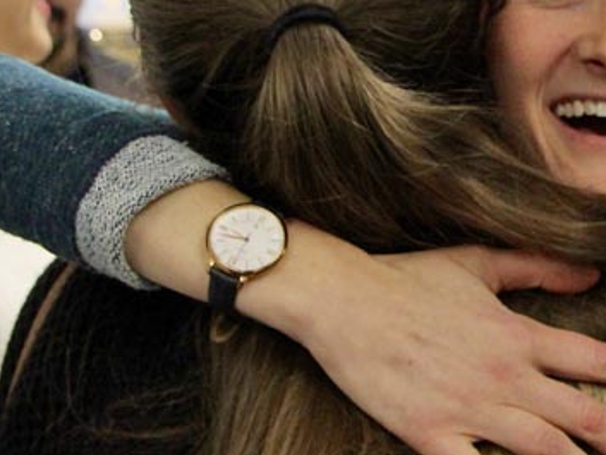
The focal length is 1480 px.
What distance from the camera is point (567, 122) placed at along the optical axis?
1.01 m

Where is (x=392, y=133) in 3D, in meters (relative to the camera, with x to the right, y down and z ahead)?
(0.05, -0.05, 0.83)

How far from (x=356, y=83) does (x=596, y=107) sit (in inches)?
9.2

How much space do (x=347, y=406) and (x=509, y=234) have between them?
0.46 feet

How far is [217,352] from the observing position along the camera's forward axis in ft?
2.97

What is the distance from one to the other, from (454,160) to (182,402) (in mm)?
218

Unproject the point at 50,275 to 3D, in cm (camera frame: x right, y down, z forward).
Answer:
(-18, 3, 108)

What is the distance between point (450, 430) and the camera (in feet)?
2.78

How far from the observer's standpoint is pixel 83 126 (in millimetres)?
959

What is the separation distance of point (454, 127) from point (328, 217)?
0.10 metres

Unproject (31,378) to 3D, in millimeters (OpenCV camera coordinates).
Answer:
(-173, 97, 958)

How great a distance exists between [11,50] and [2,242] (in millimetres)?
252

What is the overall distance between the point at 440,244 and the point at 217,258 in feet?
0.45

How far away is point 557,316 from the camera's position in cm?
90

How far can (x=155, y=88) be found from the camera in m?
0.96

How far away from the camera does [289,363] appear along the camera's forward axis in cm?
89

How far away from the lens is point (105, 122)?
0.96m

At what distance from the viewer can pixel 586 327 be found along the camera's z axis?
0.89m
